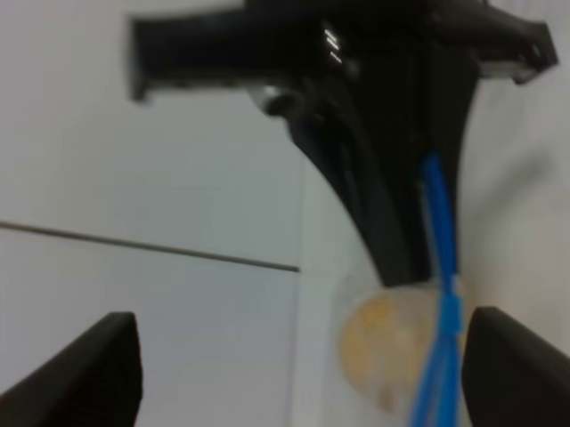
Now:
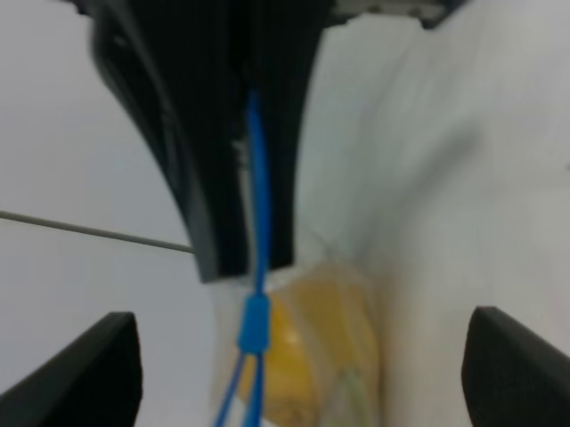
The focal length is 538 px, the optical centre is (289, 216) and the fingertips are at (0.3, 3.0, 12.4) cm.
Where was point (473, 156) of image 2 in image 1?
[542, 178]
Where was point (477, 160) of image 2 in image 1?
[547, 182]
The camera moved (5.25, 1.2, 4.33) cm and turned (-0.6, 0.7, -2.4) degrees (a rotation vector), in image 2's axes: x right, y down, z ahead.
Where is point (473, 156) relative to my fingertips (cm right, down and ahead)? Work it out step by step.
Match in image 1: (542, 178)
Lens distortion: small
With the camera's turn undone = (542, 178) rotated by (0.6, -0.7, 2.4) degrees = (536, 183)
Disparity in x = 536 - 473 = 63 px
Pixels from centre = 536 - 289 = 247 px
Depth = (focal length × move right - pixels from centre × move ahead) / disparity = (538 × 5.25 - 247 × 4.33) / 63 = (2824.5 - 1069.51) / 63 = 1754.99 / 63 = 27.9 cm
Right of the camera = (x - centre x) × depth / focal length = (473 - 289) × 27.9 / 538 = 9.5 cm
Down from the camera = (y - centre y) × depth / focal length = (156 - 216) × 27.9 / 538 = -3.1 cm
From the fingertips = (right, down, depth) - fingertips = (9.5, -3.1, 27.9) - (0.3, 3.0, 12.4) = (9.2, -6.1, 15.5) cm
Would closing now pinch that exact spot? no
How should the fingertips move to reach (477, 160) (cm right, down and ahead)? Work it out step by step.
Match in image 1: (547, 182)
Lens distortion: small
With the camera's turn undone = (547, 182) rotated by (0.6, -0.7, 2.4) degrees = (540, 187)
Disparity in x = 540 - 477 = 63 px
Pixels from centre = 540 - 289 = 251 px
Depth = (focal length × move right - pixels from centre × move ahead) / disparity = (538 × 5.25 - 251 × 4.33) / 63 = (2824.5 - 1086.83) / 63 = 1737.67 / 63 = 27.6 cm
Right of the camera = (x - centre x) × depth / focal length = (477 - 289) × 27.6 / 538 = 9.6 cm
Down from the camera = (y - centre y) × depth / focal length = (160 - 216) × 27.6 / 538 = -2.9 cm
From the fingertips = (right, down, depth) - fingertips = (9.6, -2.9, 27.6) - (0.3, 3.0, 12.4) = (9.3, -5.9, 15.2) cm
Would closing now pinch that exact spot? no
